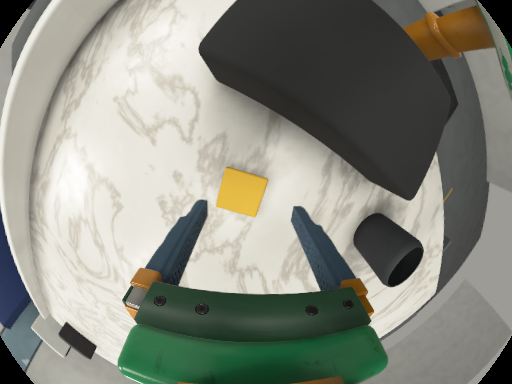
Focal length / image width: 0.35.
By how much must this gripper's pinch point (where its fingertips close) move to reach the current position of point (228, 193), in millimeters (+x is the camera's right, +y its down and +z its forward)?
(-32, -16, 70)

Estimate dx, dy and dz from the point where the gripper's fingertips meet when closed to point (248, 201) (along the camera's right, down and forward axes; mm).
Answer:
(-5, -5, 75)

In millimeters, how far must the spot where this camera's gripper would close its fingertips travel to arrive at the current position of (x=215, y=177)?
95

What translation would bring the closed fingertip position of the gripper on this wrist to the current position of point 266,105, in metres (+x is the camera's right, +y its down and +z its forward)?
(0.018, -0.121, 0.026)

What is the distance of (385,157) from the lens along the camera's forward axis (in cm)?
13.5

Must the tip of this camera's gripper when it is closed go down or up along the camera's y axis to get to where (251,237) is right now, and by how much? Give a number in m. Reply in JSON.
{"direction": "down", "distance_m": 0.053}

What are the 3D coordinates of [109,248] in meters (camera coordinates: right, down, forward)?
(-0.315, 0.122, 0.275)

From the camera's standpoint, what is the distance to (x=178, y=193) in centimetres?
24.3

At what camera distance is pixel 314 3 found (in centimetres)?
8.6

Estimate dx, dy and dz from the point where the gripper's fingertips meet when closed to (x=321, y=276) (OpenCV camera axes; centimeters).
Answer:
(4.3, 3.1, -7.8)

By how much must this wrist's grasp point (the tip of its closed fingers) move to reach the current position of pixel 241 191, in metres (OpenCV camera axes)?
(-0.014, -0.019, 0.070)

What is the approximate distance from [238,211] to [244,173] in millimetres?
55

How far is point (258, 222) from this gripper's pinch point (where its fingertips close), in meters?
0.100

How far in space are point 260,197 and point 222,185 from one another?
5.4 centimetres

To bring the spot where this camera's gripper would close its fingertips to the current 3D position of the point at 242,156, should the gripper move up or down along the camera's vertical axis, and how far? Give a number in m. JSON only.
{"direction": "up", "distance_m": 0.065}

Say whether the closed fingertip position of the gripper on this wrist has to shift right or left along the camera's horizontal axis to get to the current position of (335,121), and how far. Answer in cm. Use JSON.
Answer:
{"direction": "right", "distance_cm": 7.0}

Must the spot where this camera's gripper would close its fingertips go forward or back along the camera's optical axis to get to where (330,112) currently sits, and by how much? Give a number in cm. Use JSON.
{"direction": "back", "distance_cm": 4.5}

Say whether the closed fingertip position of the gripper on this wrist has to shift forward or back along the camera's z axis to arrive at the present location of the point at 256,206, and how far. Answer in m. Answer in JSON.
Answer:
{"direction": "forward", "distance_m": 0.078}

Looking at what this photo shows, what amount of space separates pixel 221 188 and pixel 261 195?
5.5 cm

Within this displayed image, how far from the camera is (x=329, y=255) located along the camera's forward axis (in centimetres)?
9.4
